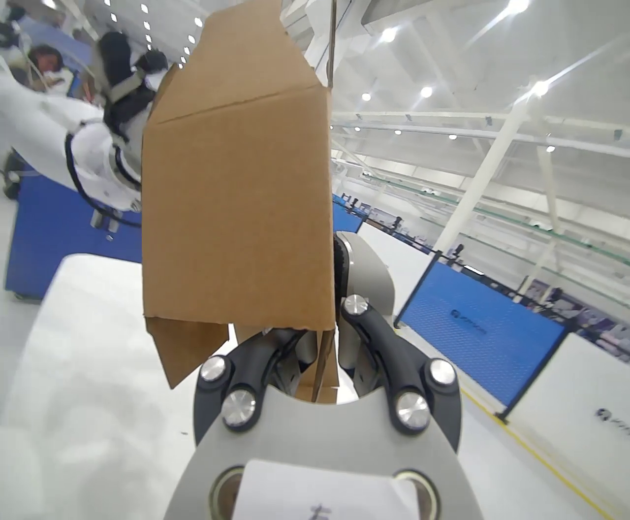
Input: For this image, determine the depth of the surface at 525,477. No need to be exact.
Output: Around 64 inches.
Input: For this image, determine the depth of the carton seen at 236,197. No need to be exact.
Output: Around 3 inches.
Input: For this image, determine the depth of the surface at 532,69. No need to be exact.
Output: Around 124 inches.
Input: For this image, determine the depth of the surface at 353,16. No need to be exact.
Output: Around 150 inches.
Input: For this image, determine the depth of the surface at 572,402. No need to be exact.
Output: Around 78 inches.
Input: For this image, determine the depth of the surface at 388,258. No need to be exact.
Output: Around 146 inches.
